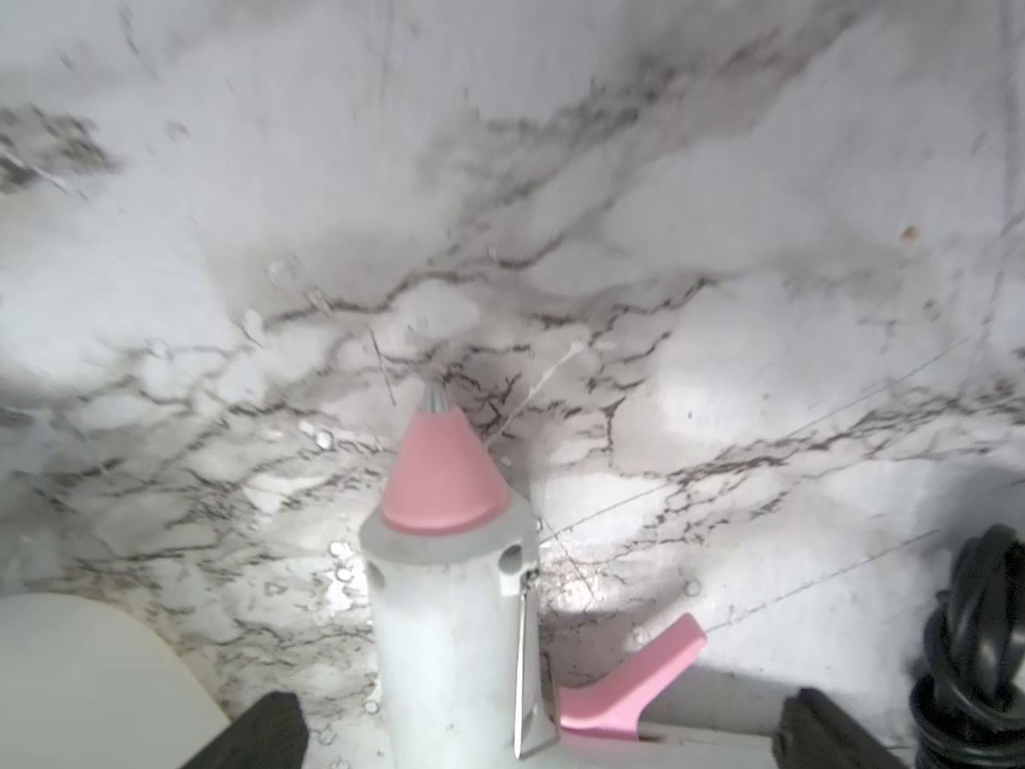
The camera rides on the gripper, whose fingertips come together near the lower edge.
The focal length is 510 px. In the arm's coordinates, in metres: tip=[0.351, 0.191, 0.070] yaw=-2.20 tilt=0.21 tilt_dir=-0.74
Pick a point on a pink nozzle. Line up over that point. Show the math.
Pink nozzle: at (444, 468)
Going straight down, the gripper lands at: (541, 563)
Gap right in the picture: about -0.022 m
Gap up in the picture: about 0.039 m
Picture right, in the arm's axes = (cos(yaw), sin(yaw)) = (cos(-2.20), sin(-2.20)) = (-0.589, -0.808)
Picture up, in the arm's axes = (-sin(yaw), cos(yaw)) = (0.808, -0.589)
Move = gap right * picture right + gap up * picture up = -0.022 * (-0.589, -0.808) + 0.039 * (0.808, -0.589) = (0.044, -0.005) m
Target = tip + move = (0.351, 0.191) + (0.044, -0.005) = (0.395, 0.186) m
Length of the move = sqrt(0.044^2 + (-0.005)^2) = 0.044 m
Already lined up (within 0.02 m)? 0.044 >= 0.02, so no
